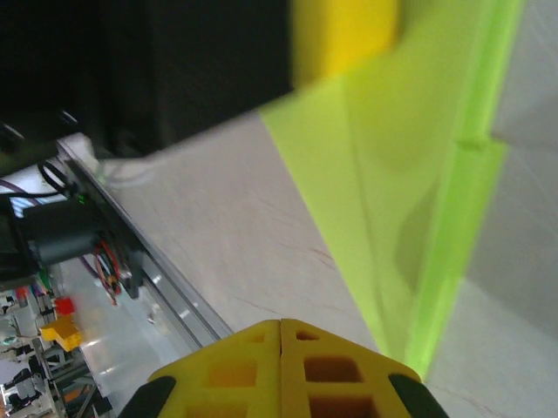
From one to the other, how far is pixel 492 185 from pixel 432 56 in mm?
37

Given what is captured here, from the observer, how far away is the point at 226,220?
185 mm

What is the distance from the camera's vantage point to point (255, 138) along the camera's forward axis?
0.151 metres

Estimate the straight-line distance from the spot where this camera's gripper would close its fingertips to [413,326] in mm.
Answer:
50

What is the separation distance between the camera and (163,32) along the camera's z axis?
7.1 cm

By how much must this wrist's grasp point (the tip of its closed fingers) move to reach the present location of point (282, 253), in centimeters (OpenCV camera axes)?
(0.2, -1.5, 6.5)

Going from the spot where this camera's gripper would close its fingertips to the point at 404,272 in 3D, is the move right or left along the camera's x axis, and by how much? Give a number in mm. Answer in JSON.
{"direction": "right", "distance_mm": 41}

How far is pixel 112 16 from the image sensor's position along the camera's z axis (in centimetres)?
7.5

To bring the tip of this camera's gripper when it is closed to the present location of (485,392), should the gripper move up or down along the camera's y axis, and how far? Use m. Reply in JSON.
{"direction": "down", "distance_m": 0.020}

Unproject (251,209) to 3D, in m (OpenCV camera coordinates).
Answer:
(-0.011, 0.000, 0.166)

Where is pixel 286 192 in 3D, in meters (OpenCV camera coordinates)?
(0.005, -0.007, 0.145)

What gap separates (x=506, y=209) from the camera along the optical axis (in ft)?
0.282

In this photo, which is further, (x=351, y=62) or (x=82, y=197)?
(x=82, y=197)

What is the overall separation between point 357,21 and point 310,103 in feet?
0.146

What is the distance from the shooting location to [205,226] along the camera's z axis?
20.5 cm

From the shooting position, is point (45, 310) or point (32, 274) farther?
point (45, 310)

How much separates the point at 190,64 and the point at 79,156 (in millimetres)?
366

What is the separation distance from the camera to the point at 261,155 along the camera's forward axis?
151mm

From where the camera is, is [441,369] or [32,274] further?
[32,274]

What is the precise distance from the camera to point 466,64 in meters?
0.085

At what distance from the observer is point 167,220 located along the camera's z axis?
0.243 metres

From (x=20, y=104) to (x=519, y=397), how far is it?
0.483 ft

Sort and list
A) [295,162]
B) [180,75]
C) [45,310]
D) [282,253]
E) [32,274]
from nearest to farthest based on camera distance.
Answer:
[180,75] → [295,162] → [282,253] → [32,274] → [45,310]

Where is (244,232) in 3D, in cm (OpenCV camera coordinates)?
(-1.6, 1.1, 17.5)

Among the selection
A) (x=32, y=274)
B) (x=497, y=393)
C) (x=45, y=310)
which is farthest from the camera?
(x=45, y=310)

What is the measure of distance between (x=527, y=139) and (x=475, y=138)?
0.011 metres

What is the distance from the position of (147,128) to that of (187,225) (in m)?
0.139
